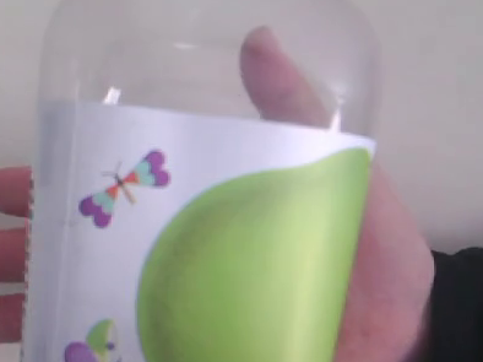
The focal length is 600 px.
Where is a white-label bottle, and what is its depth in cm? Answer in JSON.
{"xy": [206, 144], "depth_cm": 9.3}
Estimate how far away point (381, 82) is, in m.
0.289
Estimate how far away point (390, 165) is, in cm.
29.1
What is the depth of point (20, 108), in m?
0.272
